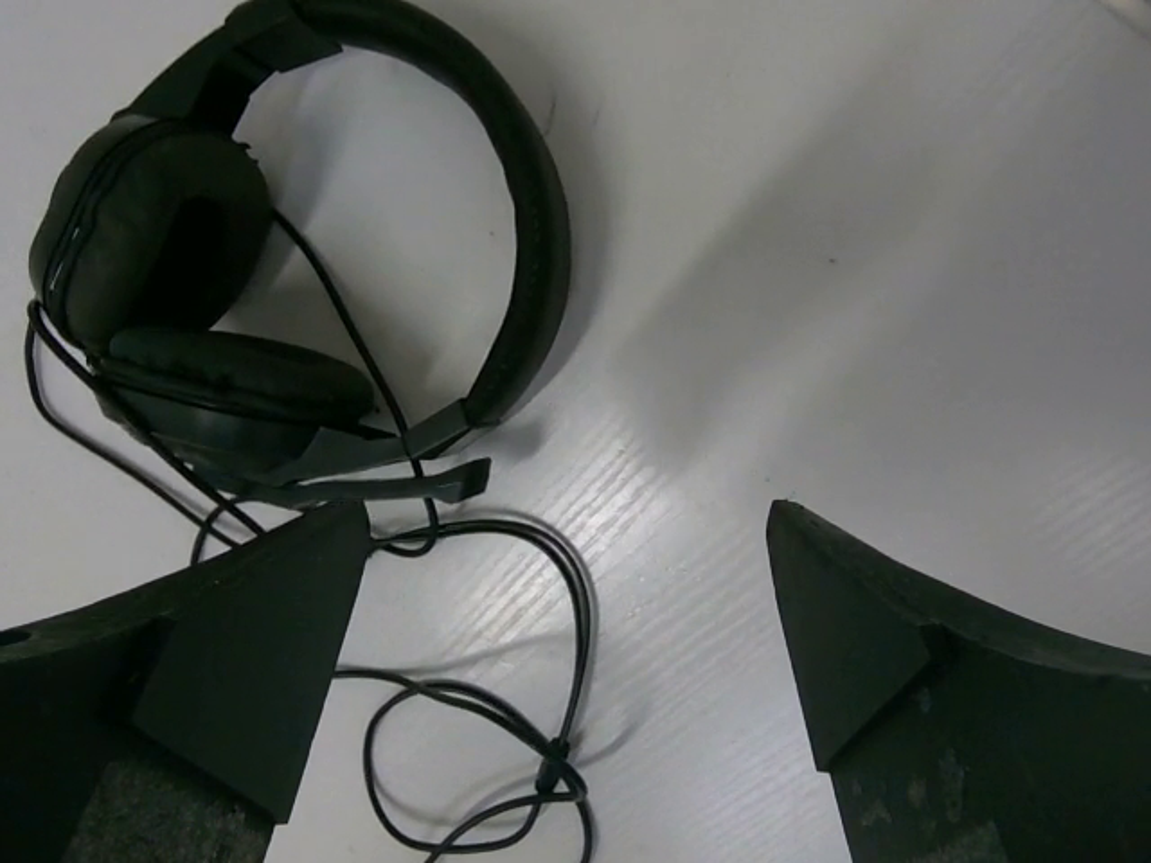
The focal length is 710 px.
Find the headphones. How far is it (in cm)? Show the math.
Position in the image: (157, 220)
Endpoints: (86, 140), (546, 355)
Span in the image = √((546 - 86)² + (355 - 140)²) = 508 px
Real span ≈ 15.9 cm
Distance from the camera = focal length · real span / span in the image = 710 · 15.9 / 508 = 22.2 cm
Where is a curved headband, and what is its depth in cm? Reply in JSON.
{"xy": [270, 36], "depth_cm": 23.2}
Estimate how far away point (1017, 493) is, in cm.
21.4
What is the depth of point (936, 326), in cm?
21.4
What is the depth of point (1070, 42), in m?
0.194
